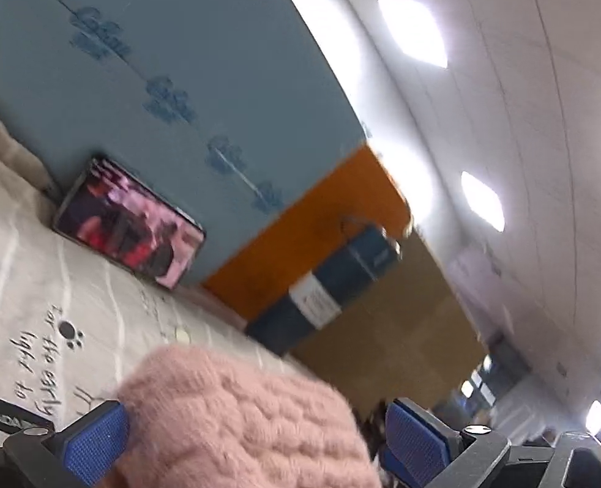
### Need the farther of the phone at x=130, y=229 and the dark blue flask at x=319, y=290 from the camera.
dark blue flask

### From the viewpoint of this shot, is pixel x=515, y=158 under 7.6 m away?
Yes.

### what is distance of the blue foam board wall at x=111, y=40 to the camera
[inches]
11.3

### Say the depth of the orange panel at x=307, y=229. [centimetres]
57.9

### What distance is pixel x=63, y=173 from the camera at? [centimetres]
33.1

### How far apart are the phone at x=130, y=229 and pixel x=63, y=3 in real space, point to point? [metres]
0.203

